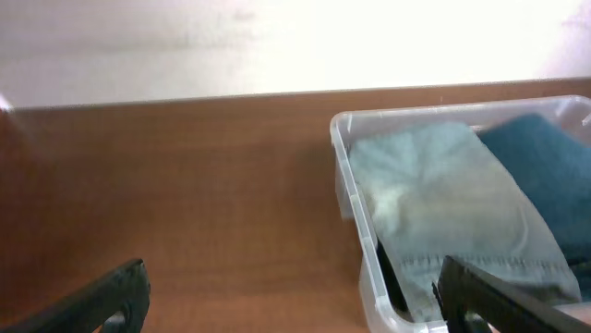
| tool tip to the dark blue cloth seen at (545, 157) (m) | 0.435 |
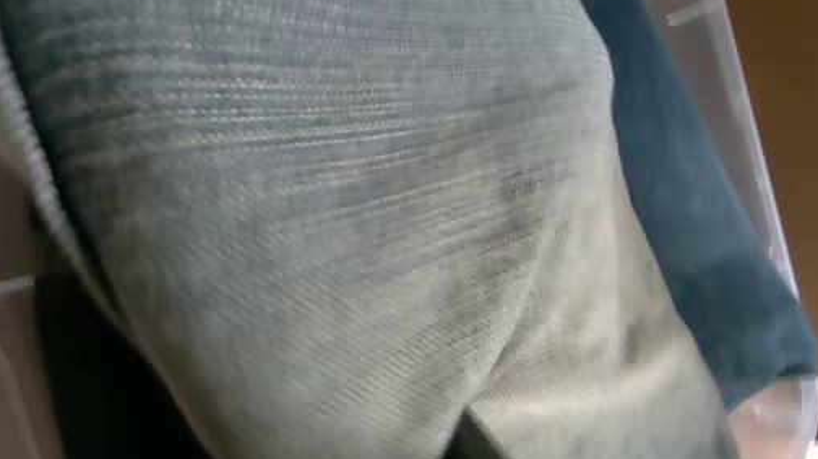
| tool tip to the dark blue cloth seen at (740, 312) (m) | 0.218 |
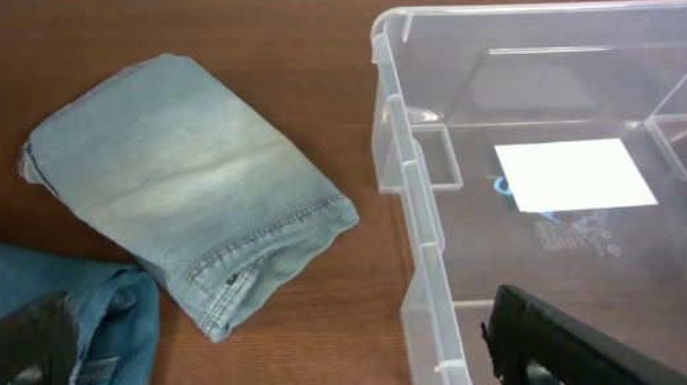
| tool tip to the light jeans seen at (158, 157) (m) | 0.290 |
